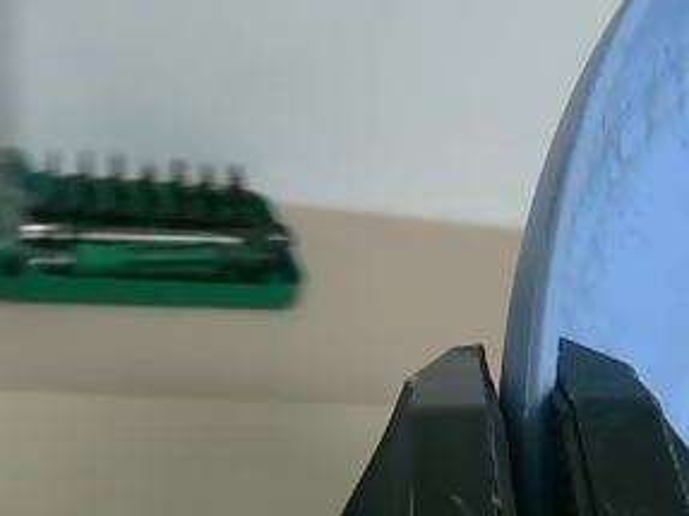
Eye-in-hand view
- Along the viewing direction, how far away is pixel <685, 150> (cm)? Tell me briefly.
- Looking through the camera, pixel <685, 150> is about 13.2 cm away.
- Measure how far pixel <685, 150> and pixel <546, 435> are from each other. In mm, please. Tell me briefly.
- The direct distance between pixel <685, 150> and pixel <546, 435> works out to 69 mm.
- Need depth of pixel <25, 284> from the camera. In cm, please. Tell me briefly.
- The camera sees pixel <25, 284> at a depth of 43.2 cm.
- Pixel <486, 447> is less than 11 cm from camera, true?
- Yes.
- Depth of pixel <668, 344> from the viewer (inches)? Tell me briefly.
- The z-distance from the camera to pixel <668, 344> is 4.8 in.
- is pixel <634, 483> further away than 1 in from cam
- Yes.
